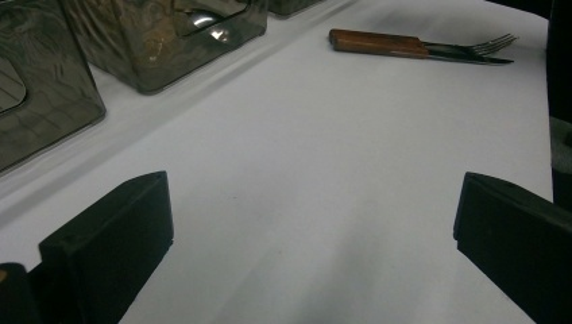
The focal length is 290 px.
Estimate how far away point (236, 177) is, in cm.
17.5
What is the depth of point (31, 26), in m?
0.135
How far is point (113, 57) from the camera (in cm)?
20.2
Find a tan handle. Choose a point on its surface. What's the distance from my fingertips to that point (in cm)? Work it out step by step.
Where the fingertips would meet: at (311, 181), depth ≈ 11.4 cm
Tan handle: at (350, 41), depth ≈ 28.3 cm
Ahead = object depth - fingertip depth = 28.3 - 11.4 = 16.9 cm
Right of the fingertips ≈ 5.2 cm
Down from the fingertips ≈ -12.4 cm
Total distance = √(ahead² + right² + down²) = √(16.9² + 5.2² + (-12.4)²) = 21.6 cm
